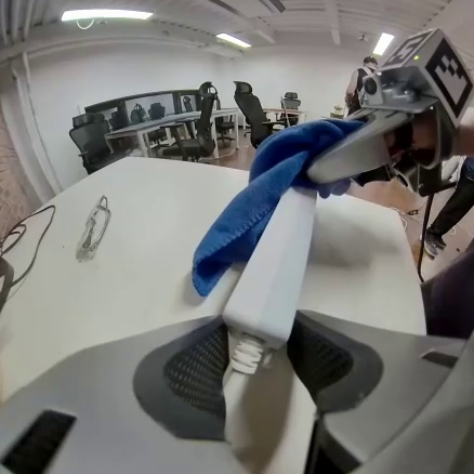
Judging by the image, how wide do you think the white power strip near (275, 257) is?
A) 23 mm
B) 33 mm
B) 33 mm
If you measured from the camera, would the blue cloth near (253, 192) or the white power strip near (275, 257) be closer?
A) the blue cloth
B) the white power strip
B) the white power strip
